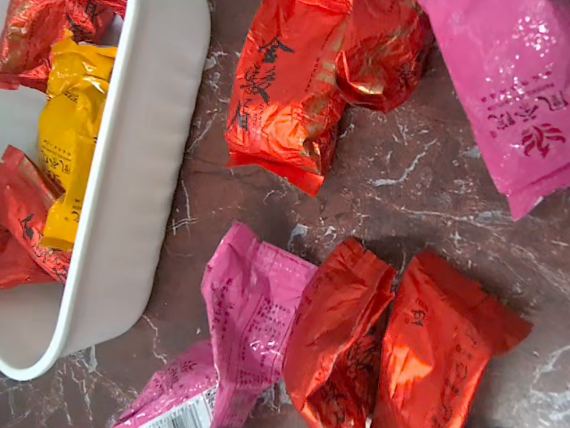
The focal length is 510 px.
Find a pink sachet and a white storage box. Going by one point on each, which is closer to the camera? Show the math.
Pink sachet: pixel (532, 65), depth ≈ 17.6 cm
White storage box: pixel (26, 325), depth ≈ 32.5 cm
Compare the depths: 17.6 < 32.5
Answer: pink sachet
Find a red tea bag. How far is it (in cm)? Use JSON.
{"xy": [334, 344], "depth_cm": 20.4}
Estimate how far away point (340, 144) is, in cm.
26.2
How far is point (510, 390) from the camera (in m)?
0.213
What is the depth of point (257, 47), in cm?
25.3
